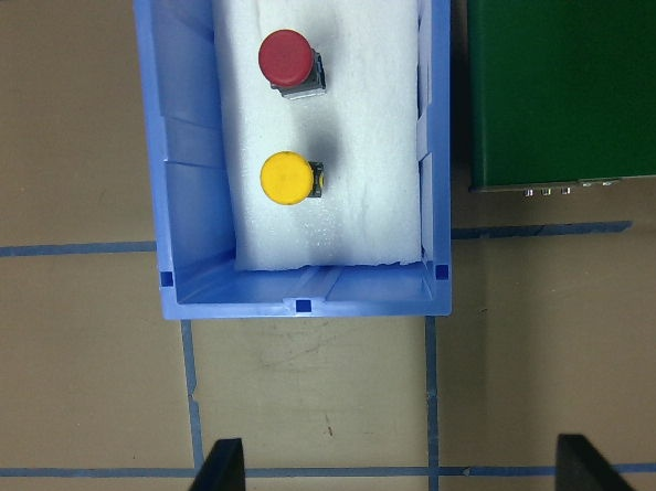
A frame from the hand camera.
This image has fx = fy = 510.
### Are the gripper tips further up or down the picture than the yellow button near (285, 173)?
down

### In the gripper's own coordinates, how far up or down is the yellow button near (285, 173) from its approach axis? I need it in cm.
10.0 up

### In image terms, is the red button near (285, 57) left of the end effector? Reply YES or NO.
YES

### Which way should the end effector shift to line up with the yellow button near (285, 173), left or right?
left

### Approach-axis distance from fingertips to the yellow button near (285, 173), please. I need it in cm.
21.9

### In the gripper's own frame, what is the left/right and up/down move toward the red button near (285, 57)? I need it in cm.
6.3 left and 17.9 up

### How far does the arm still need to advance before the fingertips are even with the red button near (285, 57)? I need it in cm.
21.6

